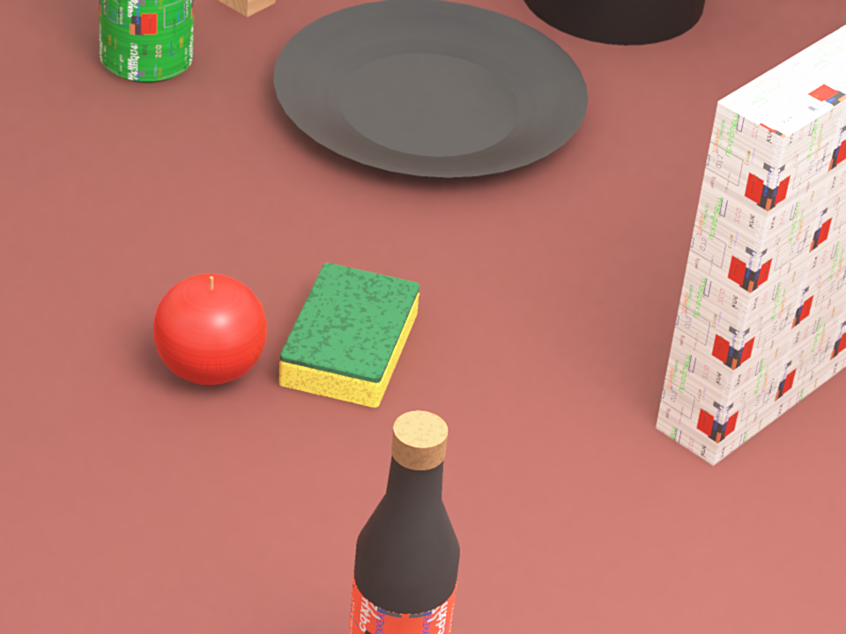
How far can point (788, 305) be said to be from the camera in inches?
62.74

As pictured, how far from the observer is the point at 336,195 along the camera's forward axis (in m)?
1.842

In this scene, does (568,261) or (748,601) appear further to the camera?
(568,261)

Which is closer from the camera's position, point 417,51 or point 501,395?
point 501,395

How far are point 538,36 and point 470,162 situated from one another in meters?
0.181

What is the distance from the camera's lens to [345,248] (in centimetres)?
179.1

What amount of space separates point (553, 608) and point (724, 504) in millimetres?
161

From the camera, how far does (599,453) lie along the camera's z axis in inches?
64.41

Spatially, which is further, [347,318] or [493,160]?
[493,160]

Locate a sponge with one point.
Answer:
(349, 335)

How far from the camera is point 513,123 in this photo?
1929mm

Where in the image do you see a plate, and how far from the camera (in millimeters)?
[430, 88], 1959 millimeters

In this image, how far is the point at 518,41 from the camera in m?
2.000

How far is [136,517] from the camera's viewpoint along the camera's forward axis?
1553 millimetres

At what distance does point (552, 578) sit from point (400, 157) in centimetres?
46.0

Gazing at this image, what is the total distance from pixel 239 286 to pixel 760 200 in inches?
14.74

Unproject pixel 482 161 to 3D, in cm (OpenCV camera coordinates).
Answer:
(4.7, -12.3, 187.3)

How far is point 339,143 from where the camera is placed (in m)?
1.865

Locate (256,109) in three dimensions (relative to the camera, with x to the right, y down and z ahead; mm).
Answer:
(-135, -169, 1923)
